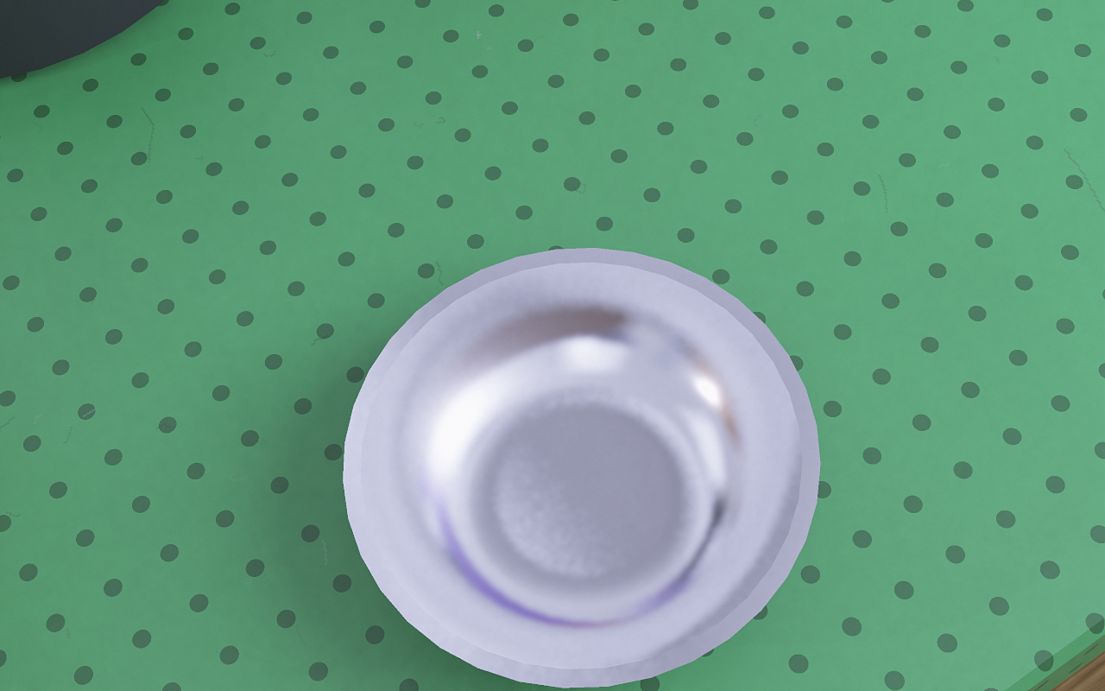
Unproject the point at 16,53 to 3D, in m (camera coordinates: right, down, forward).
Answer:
(-0.110, -0.060, 0.331)

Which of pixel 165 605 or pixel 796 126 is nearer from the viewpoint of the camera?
pixel 165 605

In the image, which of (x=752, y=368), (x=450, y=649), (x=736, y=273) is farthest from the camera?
(x=736, y=273)

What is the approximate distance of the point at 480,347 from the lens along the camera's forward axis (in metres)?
0.29

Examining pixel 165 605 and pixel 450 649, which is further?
pixel 165 605

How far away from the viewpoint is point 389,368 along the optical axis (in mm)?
279

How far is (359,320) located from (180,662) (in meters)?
0.07

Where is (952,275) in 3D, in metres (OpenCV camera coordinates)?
(0.076, -0.013, 0.306)

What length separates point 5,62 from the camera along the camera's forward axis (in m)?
0.33

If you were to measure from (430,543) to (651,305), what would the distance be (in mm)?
58

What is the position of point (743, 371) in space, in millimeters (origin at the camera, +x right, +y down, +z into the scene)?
(34, 5, 282)

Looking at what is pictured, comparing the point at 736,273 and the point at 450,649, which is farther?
the point at 736,273

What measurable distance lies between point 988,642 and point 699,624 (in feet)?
0.17

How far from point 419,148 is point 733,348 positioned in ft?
0.28

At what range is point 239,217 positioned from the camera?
321 mm

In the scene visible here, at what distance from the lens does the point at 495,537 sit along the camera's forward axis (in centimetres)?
28.3

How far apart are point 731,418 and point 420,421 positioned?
0.181 feet

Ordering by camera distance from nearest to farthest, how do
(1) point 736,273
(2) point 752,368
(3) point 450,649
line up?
(3) point 450,649 < (2) point 752,368 < (1) point 736,273

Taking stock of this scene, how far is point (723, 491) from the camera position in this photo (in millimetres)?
283

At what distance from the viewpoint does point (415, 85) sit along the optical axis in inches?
13.14

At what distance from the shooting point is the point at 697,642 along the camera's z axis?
0.831ft

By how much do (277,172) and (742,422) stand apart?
0.11 m

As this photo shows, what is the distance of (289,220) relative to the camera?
32.0 cm
